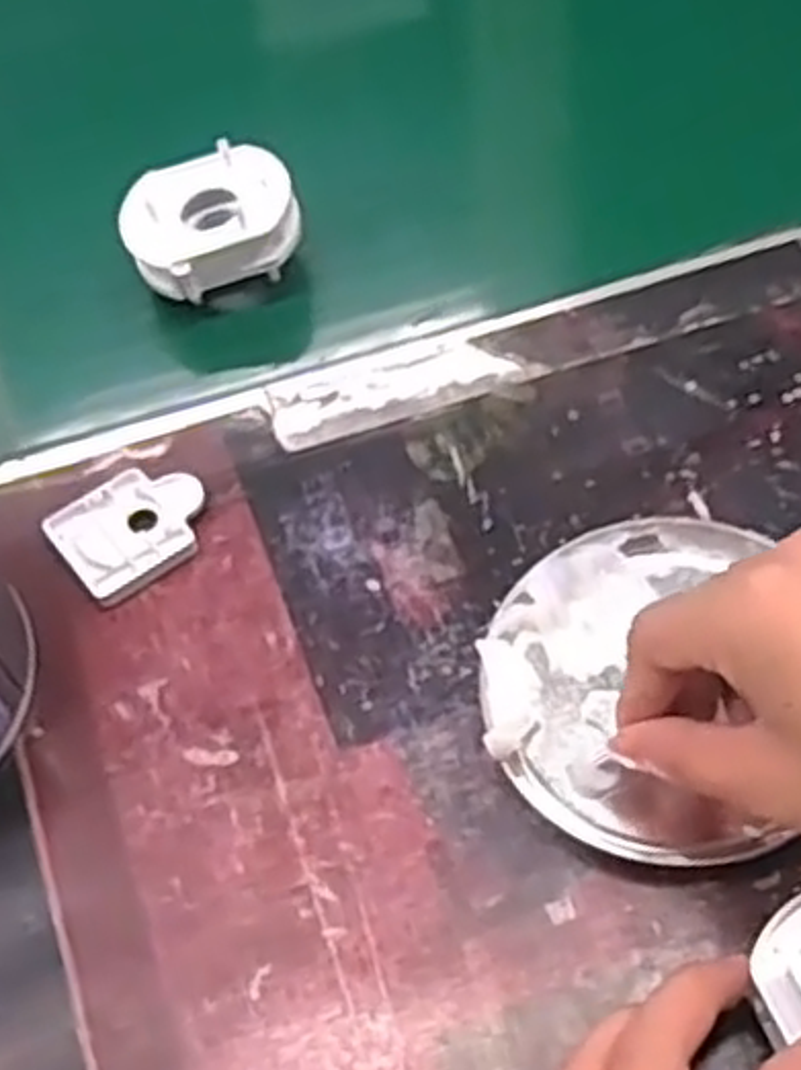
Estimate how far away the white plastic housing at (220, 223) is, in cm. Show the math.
Edge pixels: (124, 248), (296, 192)
Real size ≈ 7.5 cm
Apparent size = √((296 − 124)² + (248 − 192)²) = 181 px
Focal length ≈ 1270 px
Depth = focal length × real size / apparent size = 1270 × 7.5 / 181 = 52.6 cm
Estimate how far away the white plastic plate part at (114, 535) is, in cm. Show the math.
Edge pixels: (69, 570), (203, 484)
Real size ≈ 5.9 cm
Apparent size = √((203 − 69)² + (570 − 484)²) = 159 px
Depth = focal length × real size / apparent size = 1270 × 5.9 / 159 = 47.1 cm
